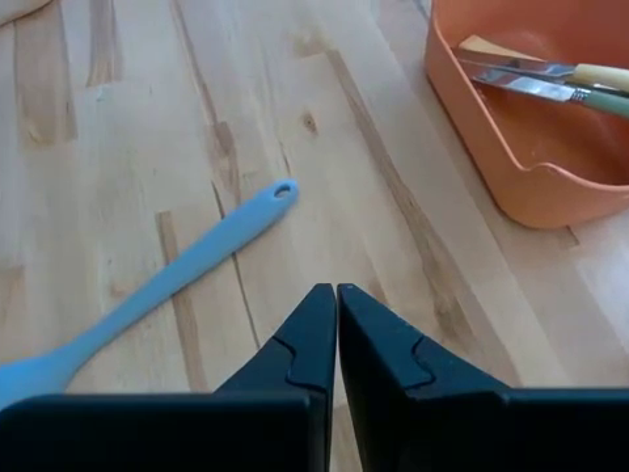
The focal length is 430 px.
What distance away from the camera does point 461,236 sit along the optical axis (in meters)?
0.299

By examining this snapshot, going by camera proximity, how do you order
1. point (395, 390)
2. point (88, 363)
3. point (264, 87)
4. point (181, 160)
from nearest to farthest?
point (395, 390) < point (88, 363) < point (181, 160) < point (264, 87)

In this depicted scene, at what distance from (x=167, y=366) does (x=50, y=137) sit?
0.198m

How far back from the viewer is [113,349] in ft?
0.835

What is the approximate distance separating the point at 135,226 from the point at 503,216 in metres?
0.257

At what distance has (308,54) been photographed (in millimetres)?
363

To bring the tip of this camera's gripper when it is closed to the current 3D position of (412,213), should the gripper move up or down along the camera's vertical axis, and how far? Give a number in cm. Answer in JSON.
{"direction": "up", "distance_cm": 3.5}

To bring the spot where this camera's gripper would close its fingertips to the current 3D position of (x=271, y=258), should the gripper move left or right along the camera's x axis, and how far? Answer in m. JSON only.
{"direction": "left", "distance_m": 0.036}

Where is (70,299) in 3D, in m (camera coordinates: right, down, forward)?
(-0.154, 0.040, 0.265)

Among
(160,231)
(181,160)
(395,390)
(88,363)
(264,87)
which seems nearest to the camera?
(395,390)

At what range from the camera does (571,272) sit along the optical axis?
0.292m

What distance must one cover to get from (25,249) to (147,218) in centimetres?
8.1

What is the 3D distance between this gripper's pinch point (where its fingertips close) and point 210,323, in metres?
0.175

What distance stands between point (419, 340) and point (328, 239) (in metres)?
0.217

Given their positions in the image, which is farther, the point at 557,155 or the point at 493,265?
the point at 557,155

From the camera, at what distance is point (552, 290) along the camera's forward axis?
0.936 feet

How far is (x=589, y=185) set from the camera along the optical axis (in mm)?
226

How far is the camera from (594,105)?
0.283 m

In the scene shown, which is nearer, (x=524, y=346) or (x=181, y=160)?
(x=524, y=346)

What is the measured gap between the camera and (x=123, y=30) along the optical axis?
365mm

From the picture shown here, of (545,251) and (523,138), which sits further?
(523,138)

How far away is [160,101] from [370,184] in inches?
6.97

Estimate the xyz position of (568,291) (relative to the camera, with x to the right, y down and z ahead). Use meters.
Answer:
(0.167, 0.037, 0.286)

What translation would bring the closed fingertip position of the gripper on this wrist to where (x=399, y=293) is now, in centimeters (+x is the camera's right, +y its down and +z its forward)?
(4.7, 1.8, 17.0)

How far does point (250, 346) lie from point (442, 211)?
0.527 ft

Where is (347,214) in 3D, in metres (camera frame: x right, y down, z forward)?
(0.023, -0.015, 0.301)

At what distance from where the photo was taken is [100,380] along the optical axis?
247mm
